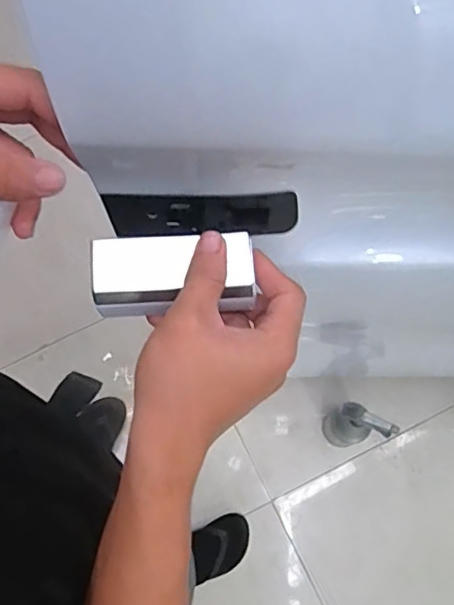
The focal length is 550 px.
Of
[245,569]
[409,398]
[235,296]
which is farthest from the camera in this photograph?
[409,398]

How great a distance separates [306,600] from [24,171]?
50.59 inches

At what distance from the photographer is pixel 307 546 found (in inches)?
53.38

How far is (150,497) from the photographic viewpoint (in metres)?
0.29

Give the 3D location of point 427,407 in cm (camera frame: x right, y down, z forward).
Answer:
(49.3, 25.9, 135.5)

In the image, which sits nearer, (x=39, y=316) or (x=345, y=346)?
(x=345, y=346)

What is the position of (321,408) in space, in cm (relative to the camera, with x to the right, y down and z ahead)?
(23.1, 25.8, 134.4)

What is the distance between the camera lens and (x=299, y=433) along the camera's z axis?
52.40 inches

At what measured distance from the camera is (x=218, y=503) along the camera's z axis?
1.28 m

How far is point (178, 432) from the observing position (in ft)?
0.98

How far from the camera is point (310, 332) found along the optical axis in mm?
1094

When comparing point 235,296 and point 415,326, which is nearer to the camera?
point 235,296

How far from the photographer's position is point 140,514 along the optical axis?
0.29 metres

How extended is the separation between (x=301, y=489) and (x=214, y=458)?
21.6 centimetres

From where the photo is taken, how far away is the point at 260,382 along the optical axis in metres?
0.31

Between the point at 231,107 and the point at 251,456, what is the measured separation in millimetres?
1094

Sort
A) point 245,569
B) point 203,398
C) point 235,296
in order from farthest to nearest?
point 245,569 > point 235,296 > point 203,398

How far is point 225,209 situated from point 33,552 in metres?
0.24

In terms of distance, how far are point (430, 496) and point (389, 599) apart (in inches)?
9.76

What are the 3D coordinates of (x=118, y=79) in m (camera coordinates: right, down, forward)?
(-0.056, -0.116, 0.294)

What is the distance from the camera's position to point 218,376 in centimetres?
30.2

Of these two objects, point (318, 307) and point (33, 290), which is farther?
point (33, 290)

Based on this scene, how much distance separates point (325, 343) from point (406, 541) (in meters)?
0.55
